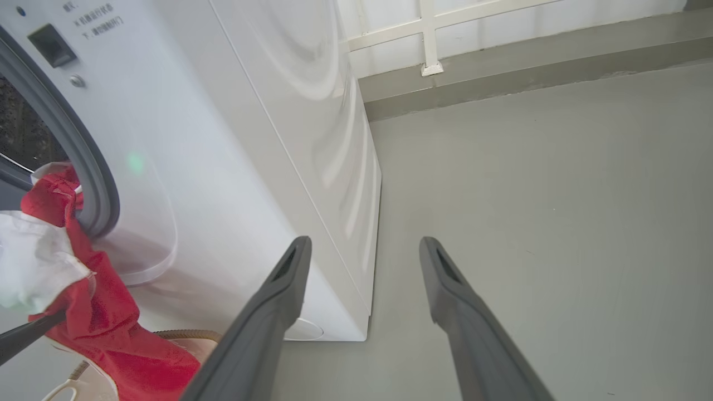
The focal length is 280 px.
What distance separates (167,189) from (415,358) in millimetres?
386

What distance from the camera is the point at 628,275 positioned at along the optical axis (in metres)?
0.391

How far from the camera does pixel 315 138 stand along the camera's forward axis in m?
0.302

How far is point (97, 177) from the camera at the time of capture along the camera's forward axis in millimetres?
242

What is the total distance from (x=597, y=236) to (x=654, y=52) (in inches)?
26.16

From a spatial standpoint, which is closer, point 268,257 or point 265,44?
point 265,44

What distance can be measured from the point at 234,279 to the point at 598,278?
51.5 centimetres

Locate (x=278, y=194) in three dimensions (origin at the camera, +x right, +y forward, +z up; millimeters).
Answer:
(-63, 220, 4)

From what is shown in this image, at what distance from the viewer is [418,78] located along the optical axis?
3.053 ft

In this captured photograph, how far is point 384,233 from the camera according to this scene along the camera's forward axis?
586 mm

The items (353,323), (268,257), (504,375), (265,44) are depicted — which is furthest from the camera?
(353,323)

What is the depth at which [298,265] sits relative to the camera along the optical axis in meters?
0.084

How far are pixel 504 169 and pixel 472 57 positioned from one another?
540mm

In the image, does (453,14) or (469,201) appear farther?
(453,14)

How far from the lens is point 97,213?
279mm

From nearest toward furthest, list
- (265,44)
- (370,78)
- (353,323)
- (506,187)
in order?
(265,44), (353,323), (506,187), (370,78)

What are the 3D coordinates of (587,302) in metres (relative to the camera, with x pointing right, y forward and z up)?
(0.335, 0.385, -0.150)

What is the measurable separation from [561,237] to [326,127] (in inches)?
17.42

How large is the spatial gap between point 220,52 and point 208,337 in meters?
0.360

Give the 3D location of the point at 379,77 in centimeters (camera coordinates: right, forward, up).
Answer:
(8.7, 103.1, 46.1)

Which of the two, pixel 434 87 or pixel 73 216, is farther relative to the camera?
pixel 434 87

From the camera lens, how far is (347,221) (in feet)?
1.263

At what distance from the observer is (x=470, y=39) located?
0.951 m
